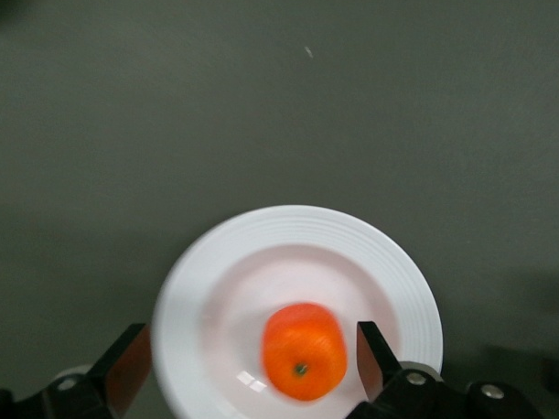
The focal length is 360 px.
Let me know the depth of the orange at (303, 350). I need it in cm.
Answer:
25.3
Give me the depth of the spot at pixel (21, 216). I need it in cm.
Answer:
31.5
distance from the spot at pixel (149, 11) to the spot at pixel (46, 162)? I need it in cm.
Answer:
15.8
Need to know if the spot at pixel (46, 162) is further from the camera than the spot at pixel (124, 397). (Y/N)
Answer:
Y
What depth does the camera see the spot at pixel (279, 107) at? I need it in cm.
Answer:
29.2
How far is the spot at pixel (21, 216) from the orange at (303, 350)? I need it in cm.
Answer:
27.4
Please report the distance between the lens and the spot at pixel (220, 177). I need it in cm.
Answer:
30.0
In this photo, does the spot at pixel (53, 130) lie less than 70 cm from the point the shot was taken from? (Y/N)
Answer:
Y
